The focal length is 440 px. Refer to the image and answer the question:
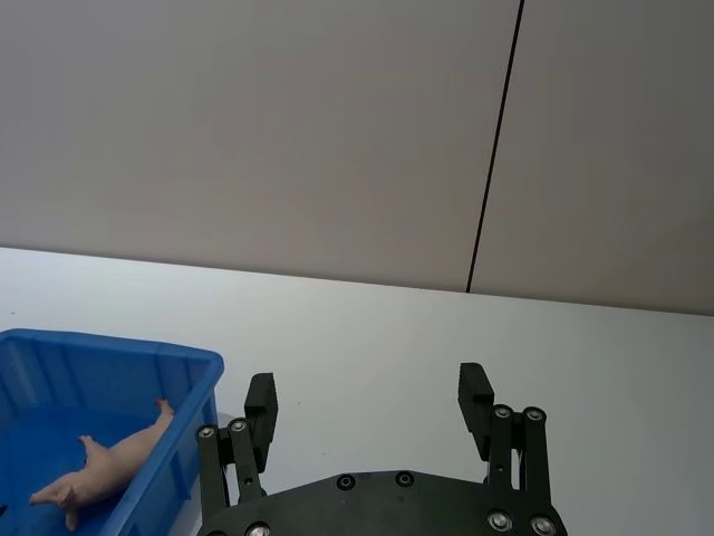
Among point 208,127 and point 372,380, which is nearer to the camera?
point 372,380

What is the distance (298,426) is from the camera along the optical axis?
14.28 inches

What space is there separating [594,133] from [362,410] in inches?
14.34

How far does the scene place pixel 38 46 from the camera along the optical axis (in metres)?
0.481

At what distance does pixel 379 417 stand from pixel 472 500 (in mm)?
275

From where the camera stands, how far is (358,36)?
0.441 m

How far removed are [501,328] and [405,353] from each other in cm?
12.2

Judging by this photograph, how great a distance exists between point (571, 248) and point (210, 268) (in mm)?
448

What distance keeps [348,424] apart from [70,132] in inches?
18.58

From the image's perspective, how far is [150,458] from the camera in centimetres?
24.1

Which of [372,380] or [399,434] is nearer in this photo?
[399,434]

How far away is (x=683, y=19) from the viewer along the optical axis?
0.398 meters

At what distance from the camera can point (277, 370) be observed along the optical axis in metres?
0.419

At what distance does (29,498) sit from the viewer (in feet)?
0.951

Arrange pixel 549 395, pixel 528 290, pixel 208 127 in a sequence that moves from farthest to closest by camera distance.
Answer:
pixel 528 290 > pixel 208 127 > pixel 549 395

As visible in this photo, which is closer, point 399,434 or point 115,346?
point 115,346

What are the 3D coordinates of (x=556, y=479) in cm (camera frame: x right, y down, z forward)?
(15.1, 16.0, 32.9)

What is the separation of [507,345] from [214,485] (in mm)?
398

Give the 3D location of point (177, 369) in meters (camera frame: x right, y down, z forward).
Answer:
(-0.131, 0.074, 0.323)

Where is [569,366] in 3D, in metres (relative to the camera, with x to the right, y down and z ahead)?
(0.216, 0.099, 0.442)

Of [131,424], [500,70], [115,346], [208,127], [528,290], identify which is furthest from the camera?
[528,290]

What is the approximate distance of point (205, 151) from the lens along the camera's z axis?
0.514m

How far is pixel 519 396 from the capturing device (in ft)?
1.323
